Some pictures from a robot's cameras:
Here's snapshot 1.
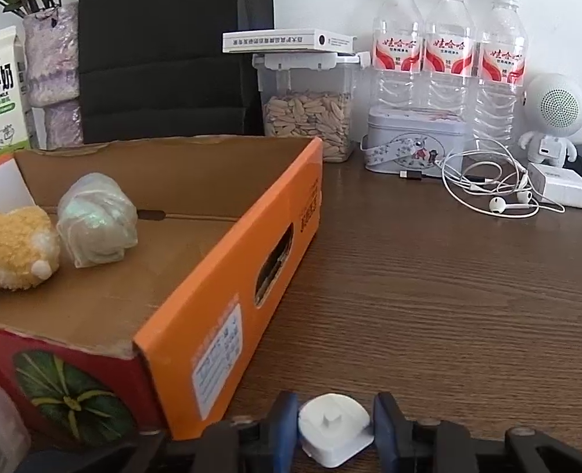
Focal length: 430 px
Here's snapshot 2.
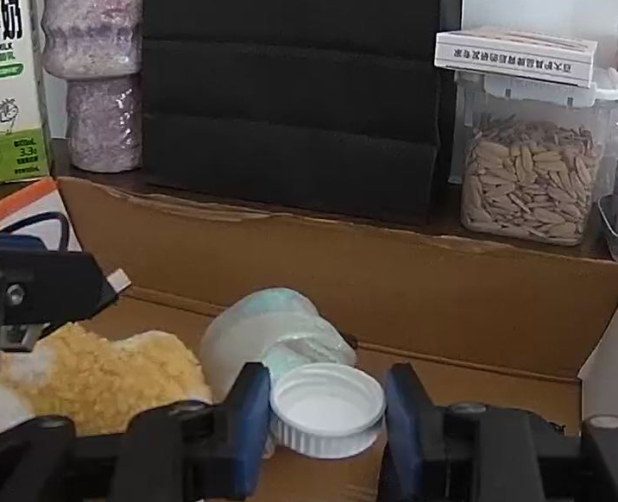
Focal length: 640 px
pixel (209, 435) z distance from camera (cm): 9.7
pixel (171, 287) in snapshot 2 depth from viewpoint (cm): 36.1
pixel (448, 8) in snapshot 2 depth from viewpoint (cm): 42.7
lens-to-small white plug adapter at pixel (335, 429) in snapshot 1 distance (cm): 12.7
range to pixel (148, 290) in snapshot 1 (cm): 25.7
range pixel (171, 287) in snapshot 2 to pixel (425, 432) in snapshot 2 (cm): 28.0
